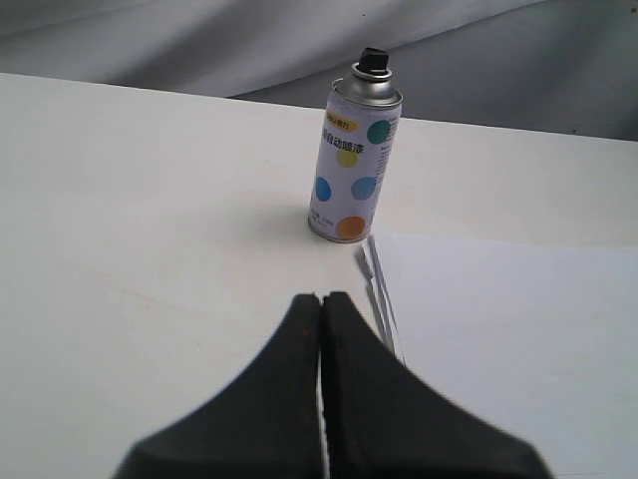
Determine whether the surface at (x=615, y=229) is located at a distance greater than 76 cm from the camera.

no

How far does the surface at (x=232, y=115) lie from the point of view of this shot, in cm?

around 56.8 cm

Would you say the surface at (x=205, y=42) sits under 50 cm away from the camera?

no

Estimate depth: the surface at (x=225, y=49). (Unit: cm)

around 79.3 cm

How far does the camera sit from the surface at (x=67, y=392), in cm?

around 26.5 cm

